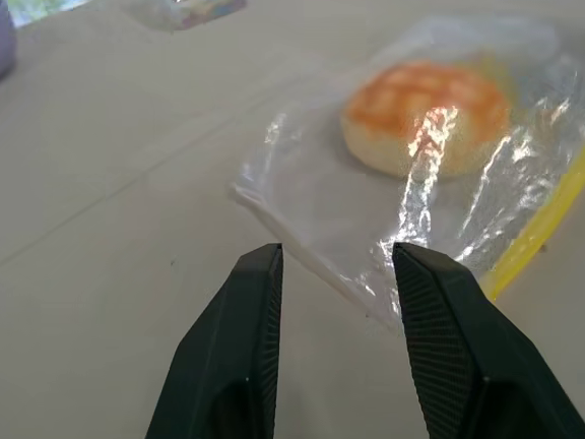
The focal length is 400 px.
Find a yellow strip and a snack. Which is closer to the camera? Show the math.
Yellow strip: at (547, 217), depth ≈ 18.1 cm
Snack: at (426, 118), depth ≈ 21.1 cm
Depths: 18.1 < 21.1
Closer: yellow strip
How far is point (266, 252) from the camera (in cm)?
9.4
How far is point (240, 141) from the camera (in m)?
0.240
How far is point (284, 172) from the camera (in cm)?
21.8
